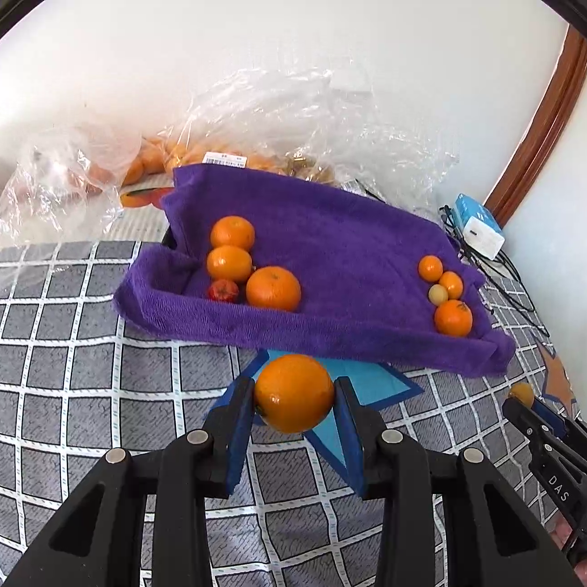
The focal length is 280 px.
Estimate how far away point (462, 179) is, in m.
0.481
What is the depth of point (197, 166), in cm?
26.6
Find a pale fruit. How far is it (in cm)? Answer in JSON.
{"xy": [438, 295], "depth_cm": 27.1}
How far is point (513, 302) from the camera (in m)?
0.377
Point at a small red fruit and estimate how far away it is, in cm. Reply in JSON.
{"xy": [223, 290], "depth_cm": 19.4}
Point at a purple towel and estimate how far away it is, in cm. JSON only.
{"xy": [342, 253], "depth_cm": 28.6}
